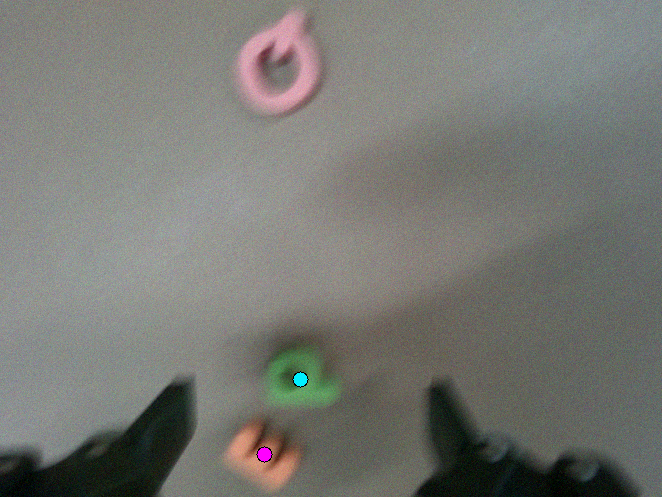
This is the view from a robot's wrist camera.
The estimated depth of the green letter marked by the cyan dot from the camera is 0.19 m.
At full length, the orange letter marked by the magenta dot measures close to 0.03 m.
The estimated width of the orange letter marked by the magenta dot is 0.02 m.
